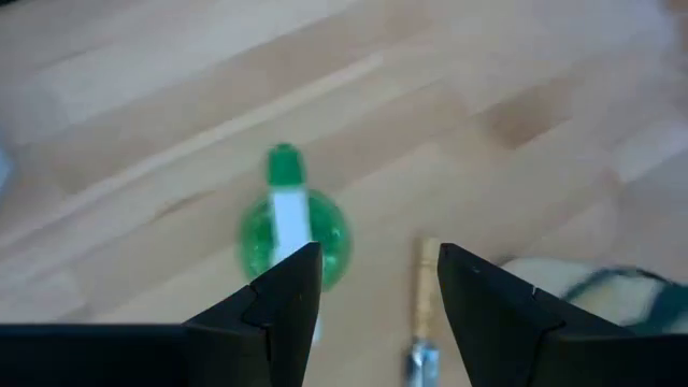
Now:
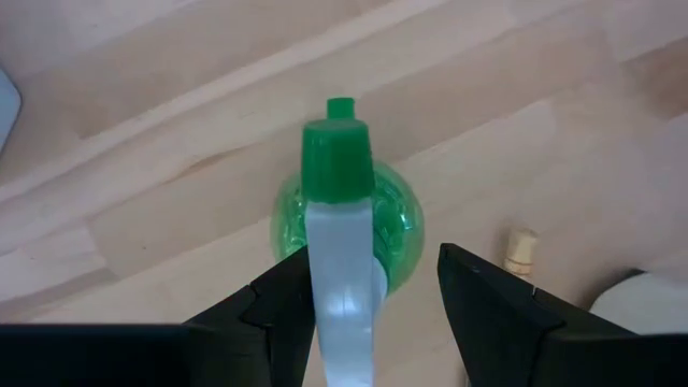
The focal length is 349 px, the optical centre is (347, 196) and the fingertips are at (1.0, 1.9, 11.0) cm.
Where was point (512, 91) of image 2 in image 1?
[407, 138]
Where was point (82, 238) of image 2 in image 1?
[63, 282]
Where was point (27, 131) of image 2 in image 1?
[17, 191]
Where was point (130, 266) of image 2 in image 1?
[109, 301]
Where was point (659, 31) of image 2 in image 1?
[494, 93]
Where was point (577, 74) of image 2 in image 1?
[448, 123]
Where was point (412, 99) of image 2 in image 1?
[339, 147]
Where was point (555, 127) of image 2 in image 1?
[441, 160]
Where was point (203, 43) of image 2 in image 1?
[176, 114]
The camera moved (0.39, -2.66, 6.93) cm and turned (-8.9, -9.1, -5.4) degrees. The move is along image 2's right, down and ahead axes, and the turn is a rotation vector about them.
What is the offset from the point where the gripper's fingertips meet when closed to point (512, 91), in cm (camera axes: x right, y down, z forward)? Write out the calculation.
In image 1: (407, 138)
Lens distortion: small
Corrected for the turn = (407, 138) rotated by (8.9, 9.1, 5.4) degrees = (478, 86)
Parallax in x = 478 − 512 = -34 px
Pixels from centre = 478 − 347 = 131 px
Depth = (focal length × move right − pixels from centre × move ahead) ÷ parallax = (349 × 0.39 − 131 × 6.93) ÷ (-34) = (136.11 − 907.83) ÷ (-34) = -771.72 ÷ (-34) = 22.7 cm
Right of the camera = (x − centre x) × depth ÷ focal length = (512 − 347) × 22.7 ÷ 349 = 10.7 cm
Down from the camera = (y − centre y) × depth ÷ focal length = (91 − 196) × 22.7 ÷ 349 = -6.8 cm
From the fingertips = (right, down, depth) − fingertips = (10.7, -6.8, 22.7) − (1.0, 1.9, 11.0) = (9.7, -8.7, 11.7) cm
Between the fingers? no
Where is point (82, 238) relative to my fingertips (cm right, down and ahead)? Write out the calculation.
In image 1: (63, 282)
Lens distortion: small
Corrected for the turn = (63, 282) rotated by (8.9, 9.1, 5.4) degrees = (146, 199)
Parallax in x = 146 − 82 = 64 px
Pixels from centre = 146 − 347 = -201 px
Depth = (focal length × move right − pixels from centre × move ahead) ÷ parallax = (349 × 0.39 − (-201) × 6.93) ÷ 64 = (136.11 − (-1392.93)) ÷ 64 = 1529.04 ÷ 64 = 23.9 cm
Right of the camera ≈ -18.4 cm
Down from the camera ≈ 2.9 cm
From the fingertips = (right, down, depth) − fingertips = (-18.4, 2.9, 23.9) − (1.0, 1.9, 11.0) = (-19.4, 1.0, 12.9) cm
Between the fingers? no
